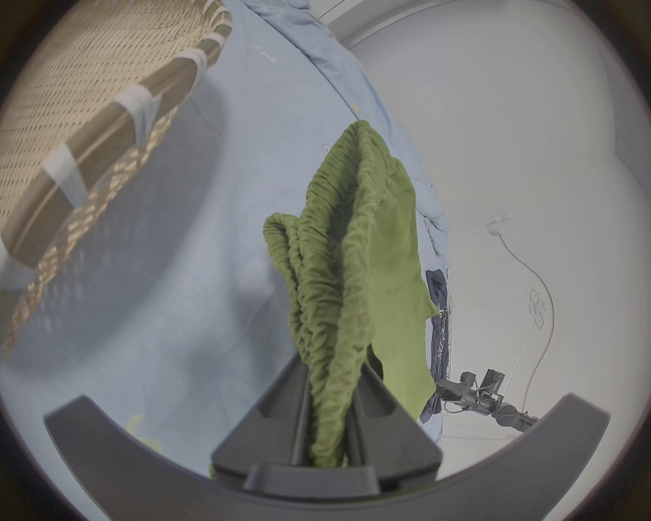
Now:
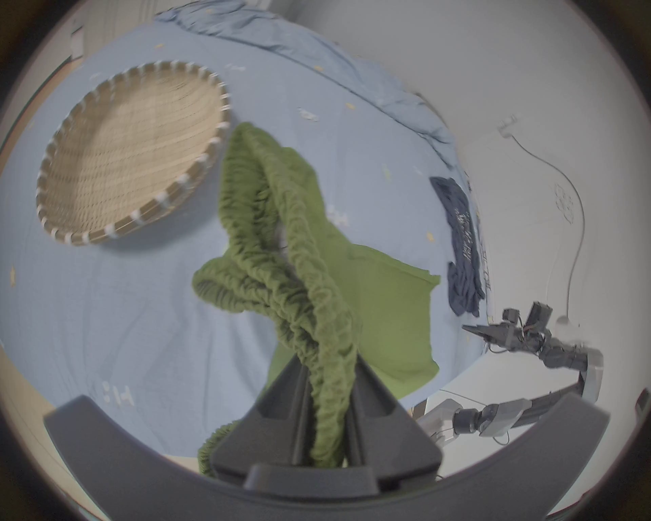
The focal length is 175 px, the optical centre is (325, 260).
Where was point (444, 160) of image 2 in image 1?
[435, 247]
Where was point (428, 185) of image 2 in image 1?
[423, 279]
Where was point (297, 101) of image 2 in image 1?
[326, 135]
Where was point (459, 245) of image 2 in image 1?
[436, 345]
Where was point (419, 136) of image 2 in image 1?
[421, 219]
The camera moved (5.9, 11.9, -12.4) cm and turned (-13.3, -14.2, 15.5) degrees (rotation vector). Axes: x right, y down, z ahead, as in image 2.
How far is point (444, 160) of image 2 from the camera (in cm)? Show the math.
Match in image 1: (435, 247)
Lens distortion: too large to triangulate
Depth by eye ≈ 72.7 cm
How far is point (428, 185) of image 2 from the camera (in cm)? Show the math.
Match in image 1: (423, 279)
Lens distortion: too large to triangulate
Depth by eye ≈ 54.4 cm
